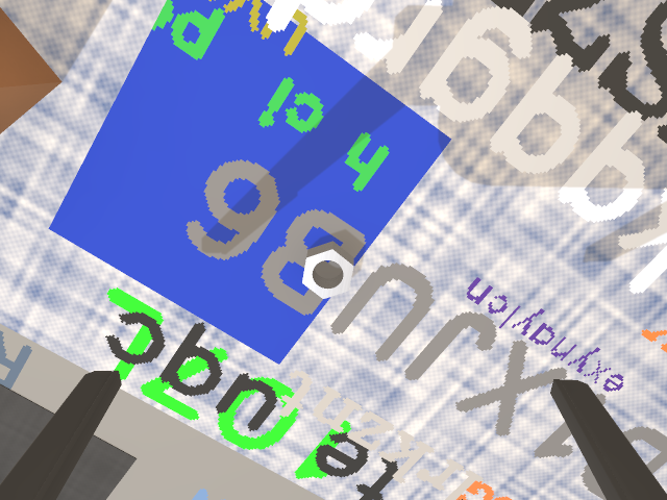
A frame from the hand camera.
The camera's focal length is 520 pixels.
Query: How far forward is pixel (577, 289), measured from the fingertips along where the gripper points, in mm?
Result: 36 millimetres.
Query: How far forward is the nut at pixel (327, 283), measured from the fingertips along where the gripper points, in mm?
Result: 33 millimetres.
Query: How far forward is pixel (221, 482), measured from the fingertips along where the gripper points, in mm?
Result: 30 millimetres.
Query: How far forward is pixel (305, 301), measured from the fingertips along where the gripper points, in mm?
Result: 36 millimetres.
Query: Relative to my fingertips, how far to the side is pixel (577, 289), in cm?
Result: Right by 6.8 centimetres.
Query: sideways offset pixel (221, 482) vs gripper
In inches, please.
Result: Left by 1.5 inches.
